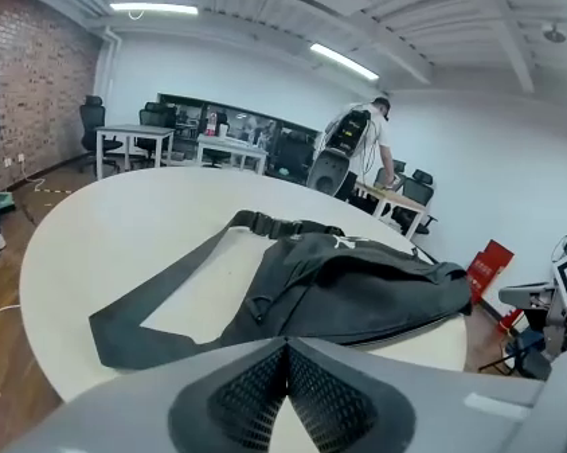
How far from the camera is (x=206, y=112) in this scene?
3867 millimetres

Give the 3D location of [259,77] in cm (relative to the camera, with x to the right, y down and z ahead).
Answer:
(-48.8, -308.5, 368.9)

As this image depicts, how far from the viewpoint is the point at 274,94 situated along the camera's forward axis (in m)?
3.958

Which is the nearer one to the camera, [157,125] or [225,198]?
[225,198]

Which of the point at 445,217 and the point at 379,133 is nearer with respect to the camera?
the point at 379,133

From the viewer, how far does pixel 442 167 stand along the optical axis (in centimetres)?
265.4

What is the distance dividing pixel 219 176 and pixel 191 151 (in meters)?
4.192

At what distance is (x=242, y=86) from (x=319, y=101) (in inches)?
67.31

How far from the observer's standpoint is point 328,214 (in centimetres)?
67.0

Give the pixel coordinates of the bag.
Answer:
(354,284)

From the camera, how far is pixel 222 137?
2238 millimetres

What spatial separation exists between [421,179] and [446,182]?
403 mm

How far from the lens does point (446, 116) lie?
2542 millimetres

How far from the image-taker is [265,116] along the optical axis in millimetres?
4209

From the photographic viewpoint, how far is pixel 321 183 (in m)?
1.753

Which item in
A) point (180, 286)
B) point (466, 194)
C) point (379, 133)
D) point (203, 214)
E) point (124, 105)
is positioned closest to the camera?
point (180, 286)

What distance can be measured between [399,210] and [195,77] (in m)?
4.467

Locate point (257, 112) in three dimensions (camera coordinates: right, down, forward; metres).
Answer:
(-0.565, -2.471, 4.080)
